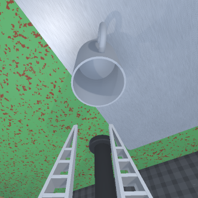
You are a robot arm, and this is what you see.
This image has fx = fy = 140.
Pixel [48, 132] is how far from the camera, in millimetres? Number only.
447
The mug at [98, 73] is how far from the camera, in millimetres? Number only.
346
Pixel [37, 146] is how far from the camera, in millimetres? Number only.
481
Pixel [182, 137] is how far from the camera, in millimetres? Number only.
486
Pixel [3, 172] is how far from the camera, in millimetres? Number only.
564
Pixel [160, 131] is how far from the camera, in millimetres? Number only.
466
